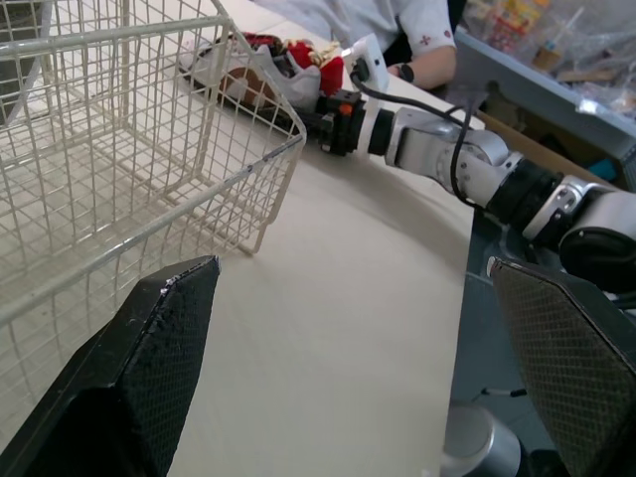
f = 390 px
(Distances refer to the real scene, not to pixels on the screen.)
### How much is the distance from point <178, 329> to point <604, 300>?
~3 in

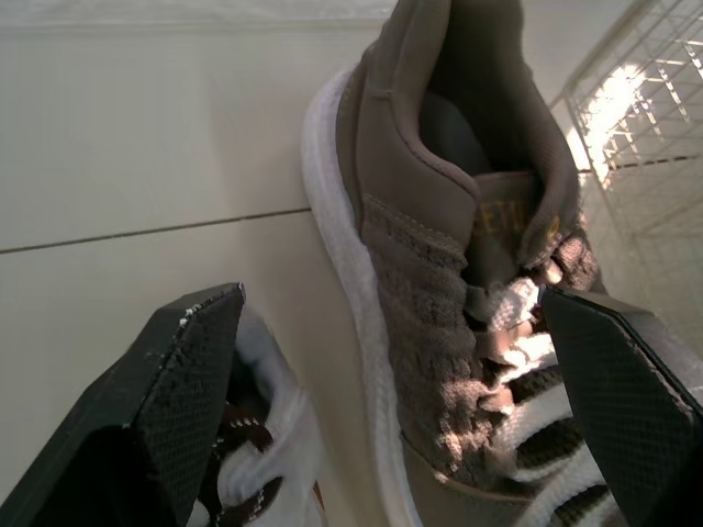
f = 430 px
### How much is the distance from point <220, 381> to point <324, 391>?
~4 in

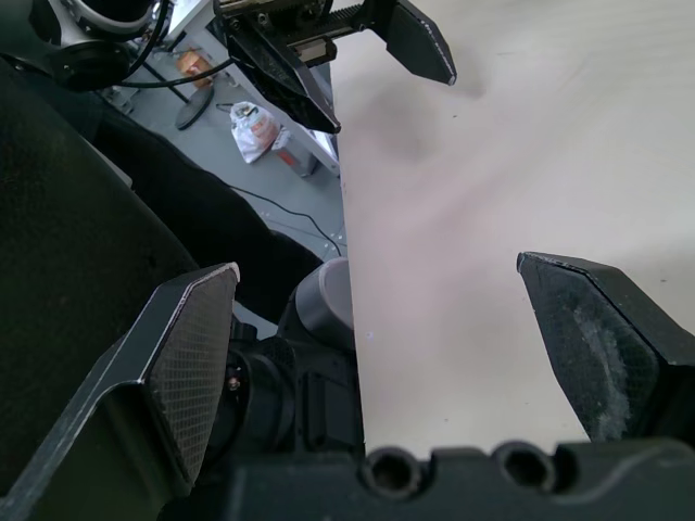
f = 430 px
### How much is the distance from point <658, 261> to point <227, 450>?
~10 in

